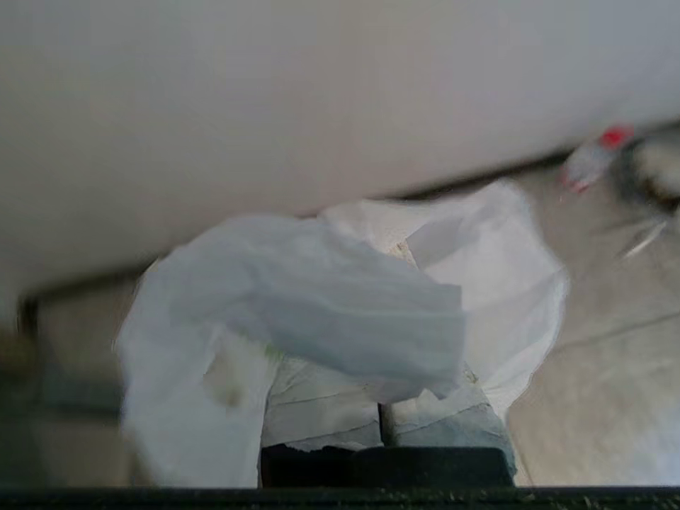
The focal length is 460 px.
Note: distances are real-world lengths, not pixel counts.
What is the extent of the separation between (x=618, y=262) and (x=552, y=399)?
0.322 m

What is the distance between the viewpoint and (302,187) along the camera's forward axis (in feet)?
2.683

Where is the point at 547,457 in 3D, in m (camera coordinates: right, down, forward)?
(0.360, 0.352, 0.803)

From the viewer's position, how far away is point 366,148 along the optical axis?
764 mm

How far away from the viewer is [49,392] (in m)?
0.834

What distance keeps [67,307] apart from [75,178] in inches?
15.89

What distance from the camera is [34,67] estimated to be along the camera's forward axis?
44.2cm

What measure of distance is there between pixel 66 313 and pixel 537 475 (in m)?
0.933

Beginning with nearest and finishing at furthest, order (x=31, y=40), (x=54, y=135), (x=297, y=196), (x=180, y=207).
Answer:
(x=31, y=40) → (x=54, y=135) → (x=180, y=207) → (x=297, y=196)

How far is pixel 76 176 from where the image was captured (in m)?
0.603

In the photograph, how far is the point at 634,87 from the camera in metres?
0.839

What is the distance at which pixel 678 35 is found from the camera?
0.733 meters

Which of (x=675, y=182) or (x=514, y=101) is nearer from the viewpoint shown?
(x=514, y=101)

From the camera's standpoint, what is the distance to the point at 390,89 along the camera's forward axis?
2.120 feet

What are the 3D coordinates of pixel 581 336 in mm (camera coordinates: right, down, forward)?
(458, 156, 886)

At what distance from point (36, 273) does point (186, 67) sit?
0.550m

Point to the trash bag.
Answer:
(316, 304)

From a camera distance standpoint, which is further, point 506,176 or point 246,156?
point 506,176
